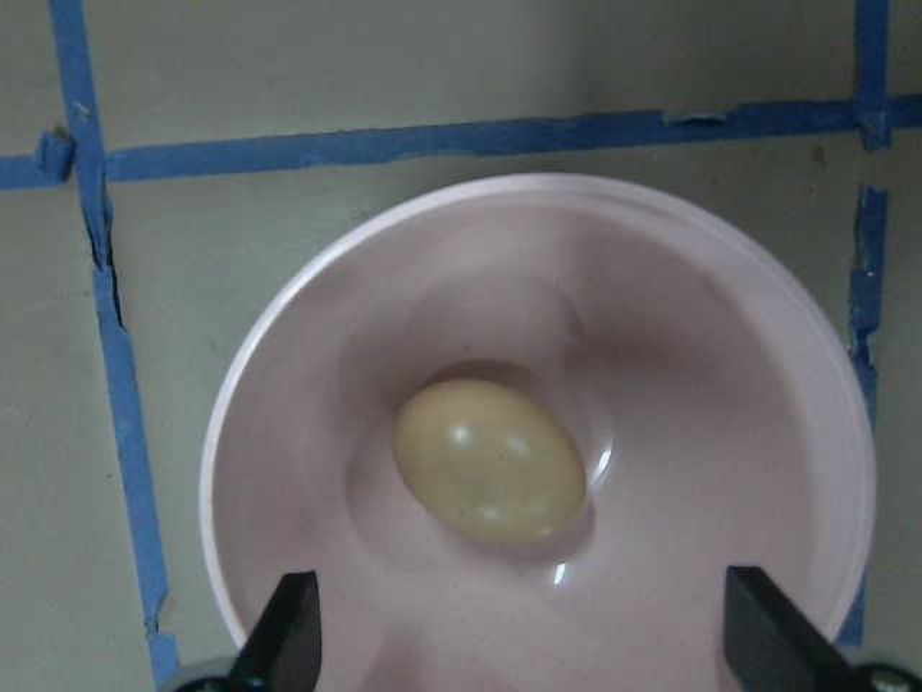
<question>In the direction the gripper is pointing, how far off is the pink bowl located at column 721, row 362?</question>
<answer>2.4 centimeters from the fingertips.</answer>
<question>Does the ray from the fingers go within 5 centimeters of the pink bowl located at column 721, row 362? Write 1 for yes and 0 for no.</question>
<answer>0</answer>
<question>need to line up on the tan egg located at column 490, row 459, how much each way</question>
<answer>Jog 0.6 centimeters left and 2.5 centimeters up.</answer>
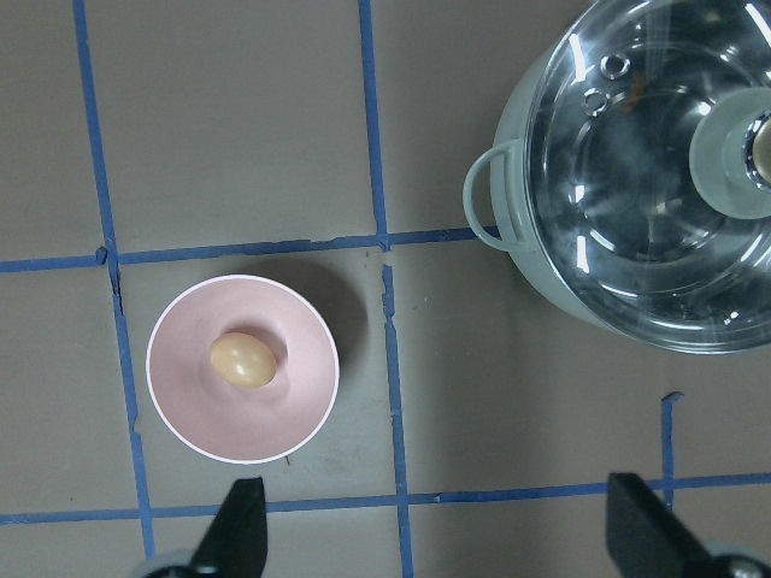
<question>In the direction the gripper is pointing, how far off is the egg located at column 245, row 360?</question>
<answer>29.4 centimeters from the fingertips.</answer>
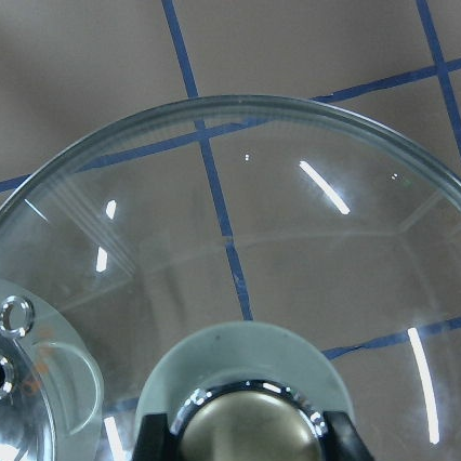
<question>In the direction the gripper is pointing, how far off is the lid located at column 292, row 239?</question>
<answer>31.9 centimeters from the fingertips.</answer>
